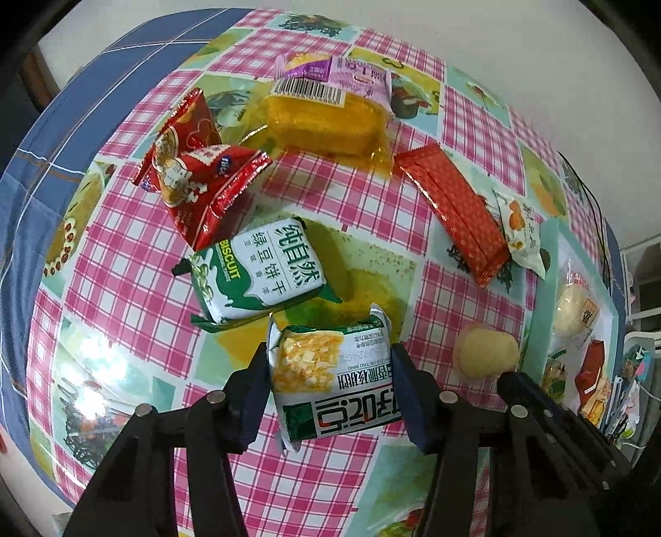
Question: Range to the surface at (425, 123)?
Answer: 0.195 m

Question: Find the distance between the surface at (156, 226) and the camera.
Answer: 0.135 m

Question: From this vantage point, how far off is the surface at (305, 407)?
Answer: 0.097 m

Question: How far from the camera would you say the surface at (443, 91) is?
Answer: 0.212 m

Question: How much extra distance from the camera does the surface at (405, 260) have compared with the surface at (255, 478)?
Answer: 0.048 m

Question: Depth reading at the surface at (351, 74)?
Answer: 0.146 m

Question: What is the direct line distance between the surface at (305, 407) and the surface at (405, 260)?
Answer: 0.114 m

